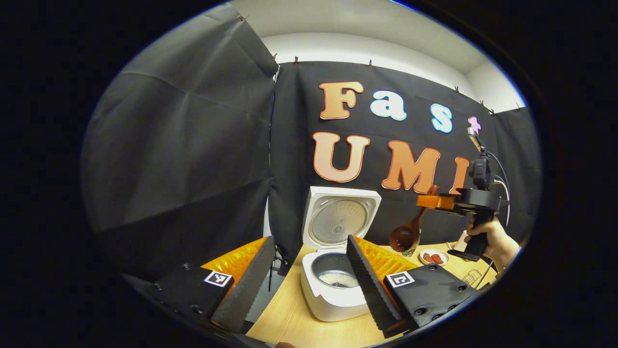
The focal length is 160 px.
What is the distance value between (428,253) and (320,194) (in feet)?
2.726

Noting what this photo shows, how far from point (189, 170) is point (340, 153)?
761 millimetres

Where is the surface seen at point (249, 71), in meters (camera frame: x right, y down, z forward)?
(-0.317, -0.623, 0.588)

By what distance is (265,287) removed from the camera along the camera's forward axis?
104.1cm

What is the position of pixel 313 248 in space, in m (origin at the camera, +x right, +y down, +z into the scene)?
(0.014, 0.282, 0.481)

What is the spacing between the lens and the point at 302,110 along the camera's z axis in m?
0.937

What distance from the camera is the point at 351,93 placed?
82.5 cm

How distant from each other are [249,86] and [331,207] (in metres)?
0.758

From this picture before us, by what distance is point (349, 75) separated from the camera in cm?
81.8

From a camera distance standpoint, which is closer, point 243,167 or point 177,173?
point 177,173

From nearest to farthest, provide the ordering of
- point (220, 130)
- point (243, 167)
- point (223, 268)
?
point (223, 268)
point (220, 130)
point (243, 167)

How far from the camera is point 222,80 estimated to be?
17.20 inches

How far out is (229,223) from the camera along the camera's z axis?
62.4cm

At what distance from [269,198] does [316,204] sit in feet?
2.218

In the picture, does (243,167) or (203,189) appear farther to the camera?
(243,167)

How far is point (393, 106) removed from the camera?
2.543 feet

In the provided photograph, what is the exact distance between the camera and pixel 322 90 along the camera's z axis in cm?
86.4

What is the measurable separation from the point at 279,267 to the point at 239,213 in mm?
937

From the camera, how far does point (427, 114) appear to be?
2.349ft

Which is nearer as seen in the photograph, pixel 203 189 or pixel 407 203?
pixel 203 189

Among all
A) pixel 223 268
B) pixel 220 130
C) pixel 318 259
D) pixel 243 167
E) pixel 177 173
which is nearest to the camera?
pixel 223 268

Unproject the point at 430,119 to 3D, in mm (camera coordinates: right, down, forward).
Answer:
(792, -420, 711)

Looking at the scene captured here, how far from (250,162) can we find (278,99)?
547mm
